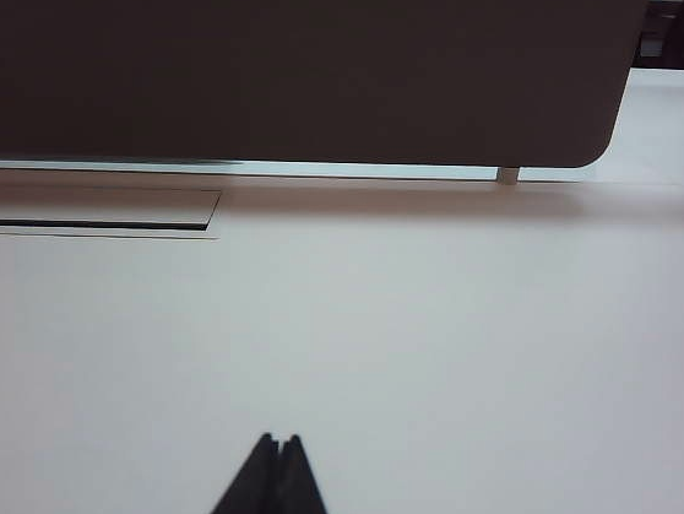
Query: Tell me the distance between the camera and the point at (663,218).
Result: Its depth is about 574 mm.
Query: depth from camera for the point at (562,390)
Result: Maybe 342 mm.
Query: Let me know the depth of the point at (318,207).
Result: 562 mm from the camera.
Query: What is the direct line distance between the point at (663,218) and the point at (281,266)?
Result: Somewhere around 398 mm.
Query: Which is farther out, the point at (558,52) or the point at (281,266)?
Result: The point at (558,52) is deeper.
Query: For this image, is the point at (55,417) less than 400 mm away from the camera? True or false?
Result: true
